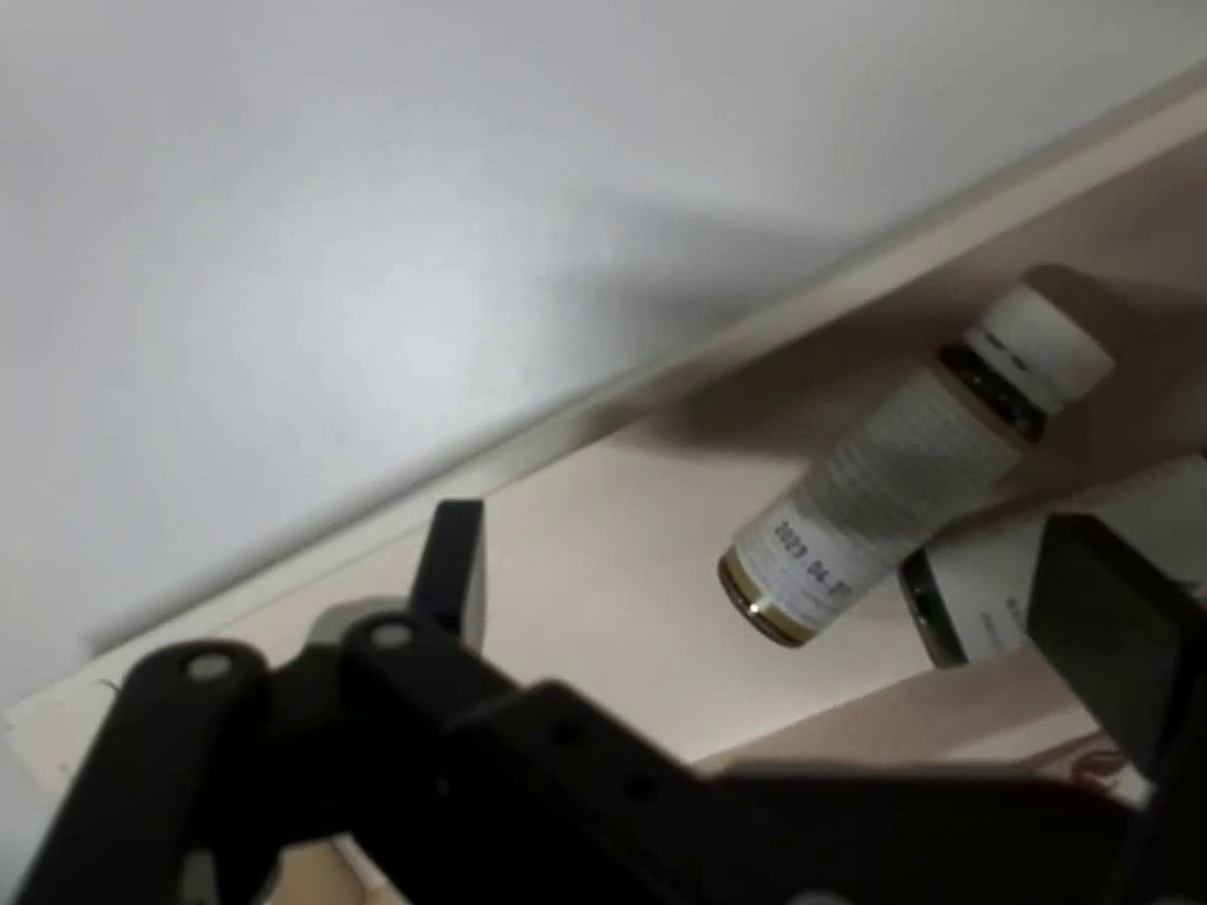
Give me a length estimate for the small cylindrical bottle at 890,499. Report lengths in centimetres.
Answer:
approx. 9.0 cm
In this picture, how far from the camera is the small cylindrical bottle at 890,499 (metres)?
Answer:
approx. 0.188 m
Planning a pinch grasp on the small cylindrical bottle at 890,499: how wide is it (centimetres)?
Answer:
approx. 2.6 cm
